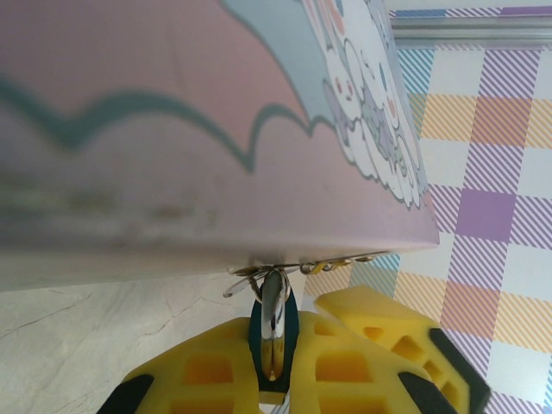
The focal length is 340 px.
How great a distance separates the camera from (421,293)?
0.641 m

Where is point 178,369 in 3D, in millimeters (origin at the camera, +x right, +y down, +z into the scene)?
(-18, 31, 64)

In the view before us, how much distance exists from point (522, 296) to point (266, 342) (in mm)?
695

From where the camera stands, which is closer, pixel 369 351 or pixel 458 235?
pixel 369 351

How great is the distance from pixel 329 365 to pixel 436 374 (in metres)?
0.061

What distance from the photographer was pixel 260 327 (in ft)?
0.248

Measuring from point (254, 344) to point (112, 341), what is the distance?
0.448 ft

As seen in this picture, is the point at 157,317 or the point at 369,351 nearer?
the point at 369,351

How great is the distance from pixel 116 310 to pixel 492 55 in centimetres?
75.4

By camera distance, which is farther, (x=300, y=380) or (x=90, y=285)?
(x=90, y=285)

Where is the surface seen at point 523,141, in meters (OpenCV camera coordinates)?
(0.457, -0.120, 0.606)

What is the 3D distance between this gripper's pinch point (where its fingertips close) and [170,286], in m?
0.143

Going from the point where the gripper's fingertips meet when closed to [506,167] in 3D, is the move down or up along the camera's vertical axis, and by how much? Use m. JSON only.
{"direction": "up", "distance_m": 0.109}

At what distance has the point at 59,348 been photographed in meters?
0.146

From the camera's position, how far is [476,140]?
63.0 centimetres

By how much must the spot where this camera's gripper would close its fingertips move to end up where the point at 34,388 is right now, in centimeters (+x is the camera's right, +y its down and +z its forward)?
(-9.8, 3.9, 4.5)

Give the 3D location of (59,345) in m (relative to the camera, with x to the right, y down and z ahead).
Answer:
(-0.092, 0.060, 0.146)

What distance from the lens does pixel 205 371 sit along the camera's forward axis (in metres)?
0.071

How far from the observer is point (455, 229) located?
631 mm

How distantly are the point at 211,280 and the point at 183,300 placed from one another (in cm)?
3.9

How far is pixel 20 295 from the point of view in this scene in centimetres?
12.6

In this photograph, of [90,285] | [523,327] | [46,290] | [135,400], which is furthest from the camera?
[523,327]

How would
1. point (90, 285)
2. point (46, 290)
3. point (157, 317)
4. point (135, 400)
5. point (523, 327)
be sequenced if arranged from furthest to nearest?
point (523, 327) → point (157, 317) → point (90, 285) → point (46, 290) → point (135, 400)

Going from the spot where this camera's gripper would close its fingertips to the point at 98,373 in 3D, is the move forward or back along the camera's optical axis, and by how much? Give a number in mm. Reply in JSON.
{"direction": "forward", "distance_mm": 78}

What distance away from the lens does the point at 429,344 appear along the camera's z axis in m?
0.110

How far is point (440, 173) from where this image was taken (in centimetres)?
64.6
